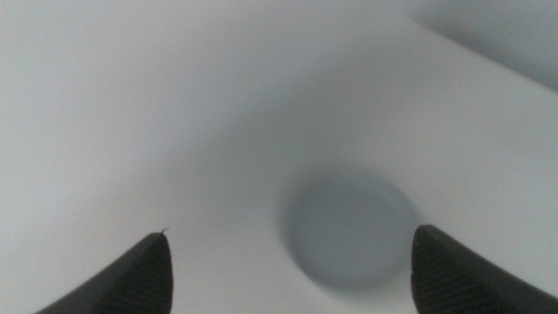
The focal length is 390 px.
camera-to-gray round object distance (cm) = 56.3
